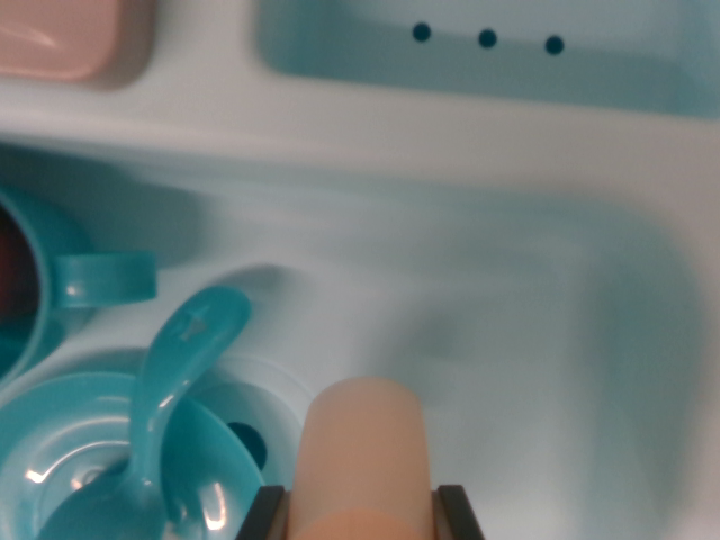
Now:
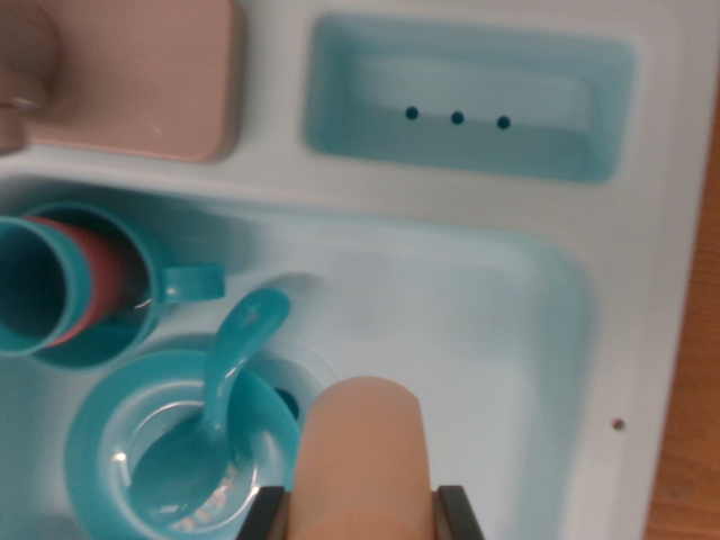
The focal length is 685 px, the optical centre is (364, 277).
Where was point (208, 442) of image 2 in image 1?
[136, 498]
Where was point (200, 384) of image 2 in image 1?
[126, 418]
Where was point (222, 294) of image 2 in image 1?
[152, 294]
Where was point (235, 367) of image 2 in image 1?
[173, 394]
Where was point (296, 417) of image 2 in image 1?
[260, 462]
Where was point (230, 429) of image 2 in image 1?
[165, 479]
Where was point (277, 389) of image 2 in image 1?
[234, 424]
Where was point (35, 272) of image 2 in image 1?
out of view
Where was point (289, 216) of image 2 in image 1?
[250, 185]
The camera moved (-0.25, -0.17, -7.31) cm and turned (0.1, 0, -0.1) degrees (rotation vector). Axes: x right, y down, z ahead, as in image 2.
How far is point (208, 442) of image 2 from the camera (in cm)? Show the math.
Same point in image 1: (136, 498)
Lens distortion: small
Corrected for the turn = (136, 498) rotated by (-0.1, 0, 0.1) degrees = (135, 499)
Parallax in x = 135 - 208 = -73 px
Pixels from centre = 135 - 364 = -229 px
Depth = (focal length * move right - pixels from centre * move ahead) / parallax = (685 * (-0.25) - (-229) * (-7.31)) / (-73) = (-171.25 - 1673.99) / (-73) = -1845.24 / (-73) = 25.3 cm
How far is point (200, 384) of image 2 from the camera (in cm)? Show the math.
Same point in image 1: (126, 418)
Lens distortion: small
Corrected for the turn = (126, 418) rotated by (-0.1, 0, 0.1) degrees = (126, 419)
Parallax in x = 126 - 200 = -74 px
Pixels from centre = 126 - 364 = -238 px
Depth = (focal length * move right - pixels from centre * move ahead) / parallax = (685 * (-0.25) - (-238) * (-7.31)) / (-74) = (-171.25 - 1739.78) / (-74) = -1911.03 / (-74) = 25.8 cm
